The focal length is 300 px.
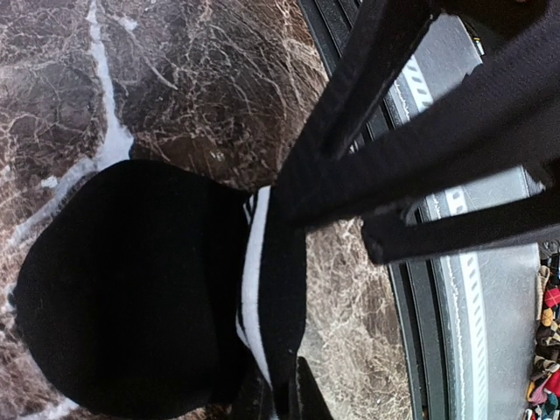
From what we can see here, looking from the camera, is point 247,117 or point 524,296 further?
point 524,296

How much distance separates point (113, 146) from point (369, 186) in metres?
0.079

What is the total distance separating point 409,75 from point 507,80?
0.208 meters

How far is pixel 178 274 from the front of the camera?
0.291 ft

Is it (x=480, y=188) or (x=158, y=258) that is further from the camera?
(x=480, y=188)

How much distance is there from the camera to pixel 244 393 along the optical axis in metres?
0.068

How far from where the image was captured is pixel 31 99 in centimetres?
7.2

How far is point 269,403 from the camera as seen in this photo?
0.071 m

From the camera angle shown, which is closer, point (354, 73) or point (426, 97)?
point (354, 73)

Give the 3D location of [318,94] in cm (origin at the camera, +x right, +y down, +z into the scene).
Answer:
(2.3, -5.9, 14.3)

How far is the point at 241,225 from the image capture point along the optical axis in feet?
0.339

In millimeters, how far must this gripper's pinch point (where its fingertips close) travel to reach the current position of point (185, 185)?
70

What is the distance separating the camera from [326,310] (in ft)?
0.396

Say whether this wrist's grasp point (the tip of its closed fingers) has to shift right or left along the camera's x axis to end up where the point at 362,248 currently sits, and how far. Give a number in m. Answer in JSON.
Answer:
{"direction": "right", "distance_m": 0.041}

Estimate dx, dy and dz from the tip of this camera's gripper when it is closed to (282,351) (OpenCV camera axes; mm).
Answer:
(0, -14, -12)

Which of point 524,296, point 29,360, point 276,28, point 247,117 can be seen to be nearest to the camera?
point 29,360

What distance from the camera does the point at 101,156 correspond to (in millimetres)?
84

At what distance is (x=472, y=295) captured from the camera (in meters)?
0.199

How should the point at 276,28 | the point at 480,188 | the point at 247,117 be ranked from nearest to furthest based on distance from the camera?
1. the point at 247,117
2. the point at 276,28
3. the point at 480,188

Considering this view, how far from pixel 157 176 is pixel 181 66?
4.8 centimetres

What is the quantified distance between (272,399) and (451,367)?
0.176 meters

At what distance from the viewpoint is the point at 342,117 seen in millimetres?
64

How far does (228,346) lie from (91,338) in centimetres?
4.4

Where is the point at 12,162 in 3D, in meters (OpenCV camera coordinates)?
(-0.080, -0.015, 0.067)

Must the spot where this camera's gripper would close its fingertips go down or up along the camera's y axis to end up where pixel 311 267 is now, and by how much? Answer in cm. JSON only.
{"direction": "up", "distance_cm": 3.1}

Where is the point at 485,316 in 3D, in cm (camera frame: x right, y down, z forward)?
(19.1, 9.4, 21.1)

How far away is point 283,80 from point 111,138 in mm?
82
